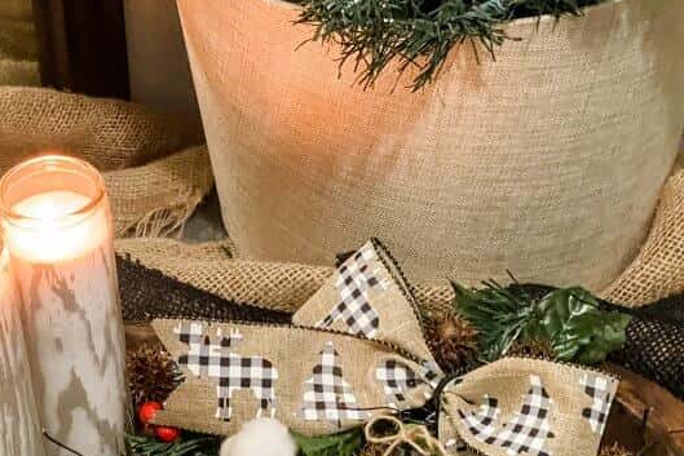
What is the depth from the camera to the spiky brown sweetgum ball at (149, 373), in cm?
72.9
